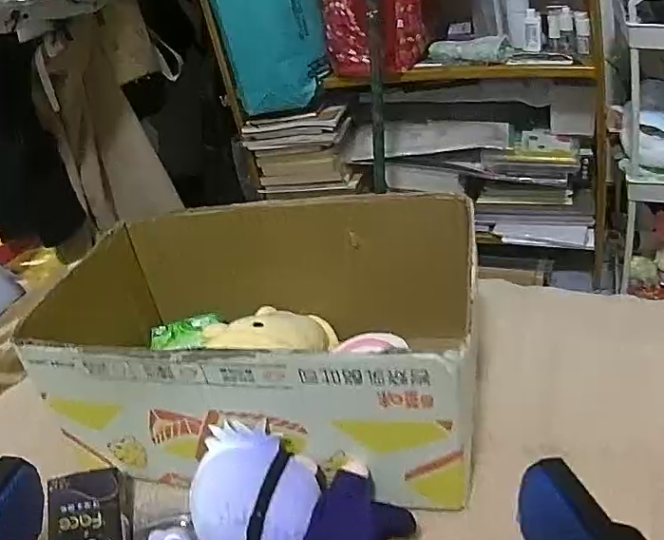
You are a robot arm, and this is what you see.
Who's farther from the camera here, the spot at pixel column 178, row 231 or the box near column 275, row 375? spot at pixel column 178, row 231
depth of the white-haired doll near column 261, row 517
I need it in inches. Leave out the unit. 10
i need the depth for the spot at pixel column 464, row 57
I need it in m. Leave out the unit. 0.94
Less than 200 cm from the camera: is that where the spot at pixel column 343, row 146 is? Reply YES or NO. YES
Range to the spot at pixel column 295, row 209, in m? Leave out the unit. 0.37
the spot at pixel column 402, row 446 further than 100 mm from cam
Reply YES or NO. YES
